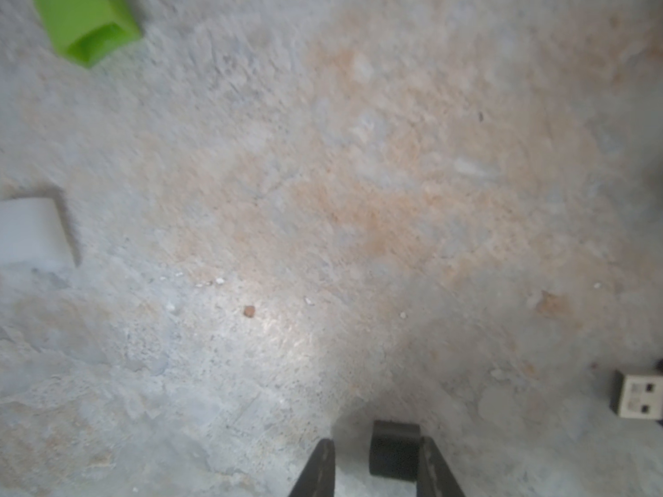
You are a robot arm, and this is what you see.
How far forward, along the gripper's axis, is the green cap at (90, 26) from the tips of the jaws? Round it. Something like 1 in.
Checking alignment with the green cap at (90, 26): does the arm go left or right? Left, that's it.
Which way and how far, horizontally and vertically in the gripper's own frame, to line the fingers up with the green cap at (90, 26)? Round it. Go 3 in to the left and 4 in up.
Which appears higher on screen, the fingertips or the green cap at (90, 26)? The green cap at (90, 26) is higher in the image.
